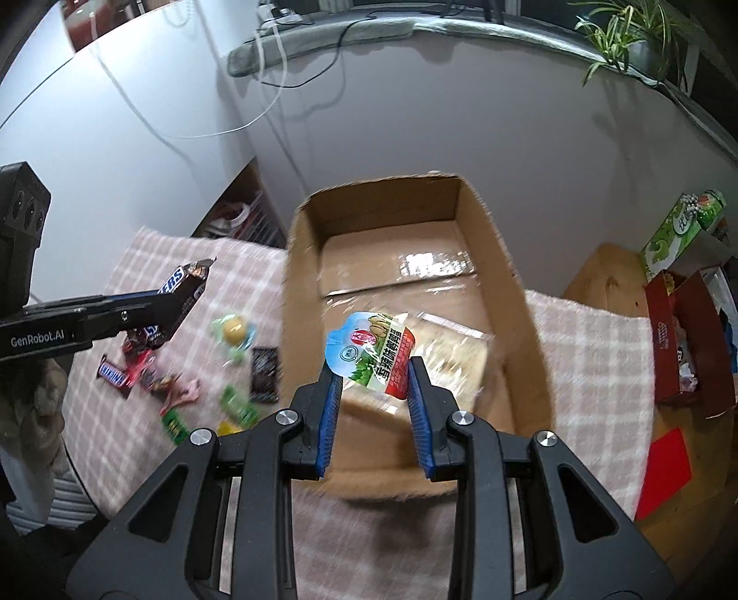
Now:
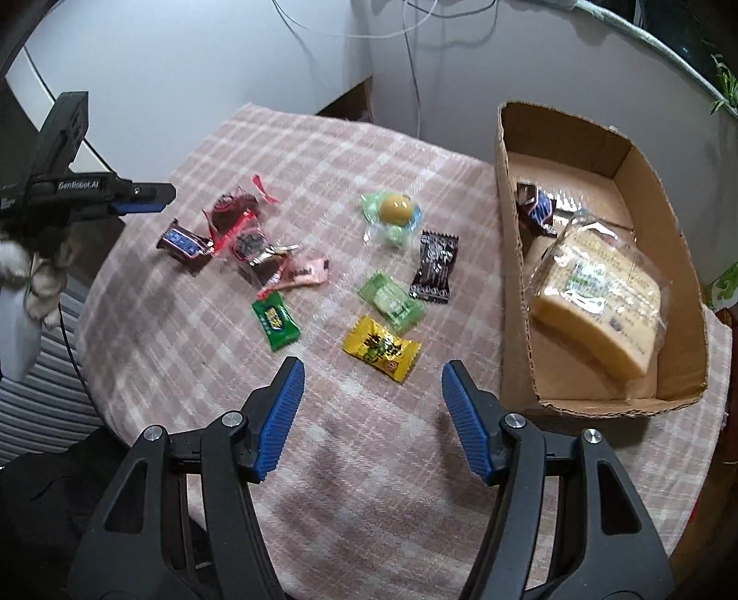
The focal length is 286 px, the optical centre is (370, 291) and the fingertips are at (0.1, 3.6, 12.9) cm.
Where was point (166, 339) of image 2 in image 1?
[120, 448]
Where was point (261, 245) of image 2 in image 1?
[152, 379]
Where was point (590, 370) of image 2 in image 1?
[387, 438]
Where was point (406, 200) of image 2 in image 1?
[240, 321]
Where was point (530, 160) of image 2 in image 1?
[356, 238]
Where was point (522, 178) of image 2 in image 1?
[341, 264]
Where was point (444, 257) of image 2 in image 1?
[266, 368]
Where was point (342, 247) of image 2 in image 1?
[206, 367]
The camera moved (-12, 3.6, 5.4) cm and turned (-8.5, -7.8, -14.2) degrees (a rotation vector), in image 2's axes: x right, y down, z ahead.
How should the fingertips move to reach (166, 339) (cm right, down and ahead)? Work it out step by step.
Same point in image 1: (120, 448)
Lens distortion: too large to triangulate
Estimated depth ≈ 21.0 cm
Right of the camera ≈ -18.7 cm
Down from the camera ≈ 4.4 cm
From the fingertips = (right, down, depth) - fingertips = (-18.7, 4.4, 21.0) - (0.1, 3.6, 12.9) = (-18.8, 0.8, 8.1) cm
Between the fingers? no
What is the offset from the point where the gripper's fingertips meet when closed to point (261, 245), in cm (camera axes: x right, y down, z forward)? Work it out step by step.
Same point in image 1: (152, 379)
Lens distortion: too large to triangulate
Estimated depth ≈ 20.2 cm
Right of the camera ≈ -8.2 cm
Down from the camera ≈ -3.5 cm
From the fingertips = (right, down, depth) - fingertips = (-8.2, -3.5, 20.2) - (0.1, 3.6, 12.9) = (-8.3, -7.1, 7.3) cm
Between the fingers? no
